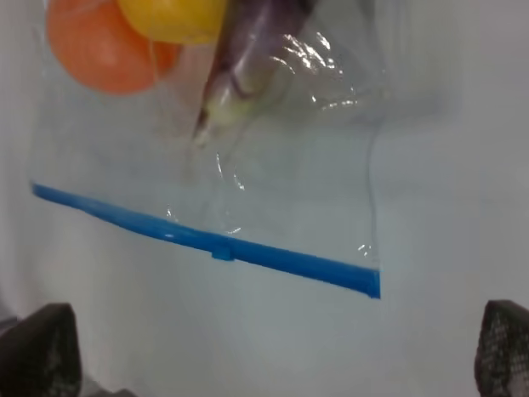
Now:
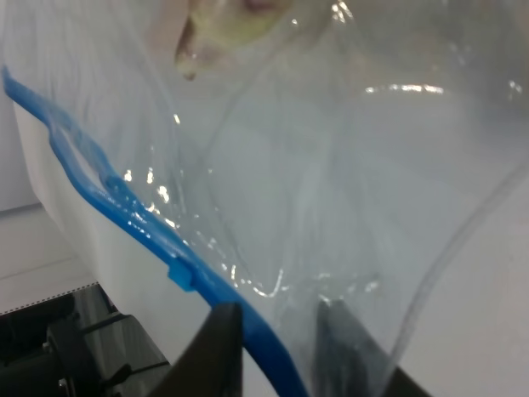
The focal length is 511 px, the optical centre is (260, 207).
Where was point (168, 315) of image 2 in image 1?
[158, 373]
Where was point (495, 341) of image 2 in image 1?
[398, 280]
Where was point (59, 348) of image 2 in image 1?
out of view
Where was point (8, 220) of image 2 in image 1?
out of view
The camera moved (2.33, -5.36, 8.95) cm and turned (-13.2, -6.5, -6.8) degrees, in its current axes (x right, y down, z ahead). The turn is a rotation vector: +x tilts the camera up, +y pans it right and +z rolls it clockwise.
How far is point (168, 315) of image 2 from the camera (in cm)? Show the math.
Match in image 1: (158, 373)
Lens distortion: small
Without the rotation = (158, 373) rotated by (13.2, 6.5, 6.8) degrees = (209, 239)
Disparity in y = 239 − 315 = -76 px
Pixels from centre = 239 − 207 = 32 px
Depth = (focal length × move down − pixels from centre × move ahead) ÷ disparity = (511 × (-5.36) − 32 × 8.95) ÷ (-76) = (-2738.96 − 286.4) ÷ (-76) = -3025.36 ÷ (-76) = 39.8 cm
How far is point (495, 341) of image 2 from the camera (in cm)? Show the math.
Match in image 1: (398, 280)
Lens distortion: small
Without the rotation = (398, 280) rotated by (13.2, 6.5, 6.8) degrees = (458, 182)
Disparity in y = 182 − 341 = -159 px
Pixels from centre = 182 − 207 = -25 px
Depth = (focal length × move down − pixels from centre × move ahead) ÷ disparity = (511 × (-5.36) − (-25) × 8.95) ÷ (-159) = (-2738.96 − (-223.75)) ÷ (-159) = -2515.21 ÷ (-159) = 15.8 cm
